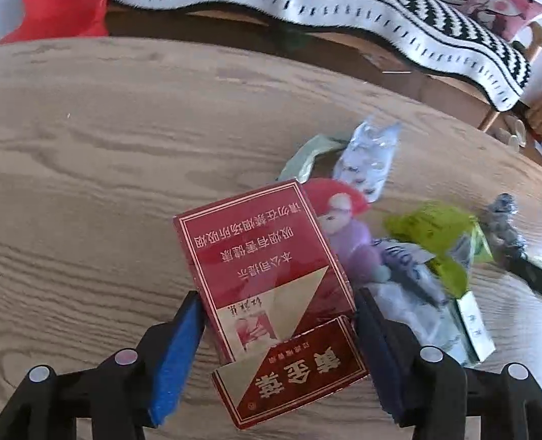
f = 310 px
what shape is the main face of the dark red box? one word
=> Rectangular
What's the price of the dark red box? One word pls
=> Unknown
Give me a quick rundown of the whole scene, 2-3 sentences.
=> A dark two-jaw gripper is over a wood-grain surface, with a dark red box between its jaws. Next to the box is a loose pile of crumpled wrappers in blue, white, green and pink. A black-and-white patterned cloth runs along the top edge.
For the log: distance between the red cigarette pack at <259, 254> and the round wooden table at <46, 173>?
=> 20 cm
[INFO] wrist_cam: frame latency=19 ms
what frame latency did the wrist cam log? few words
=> 19 ms
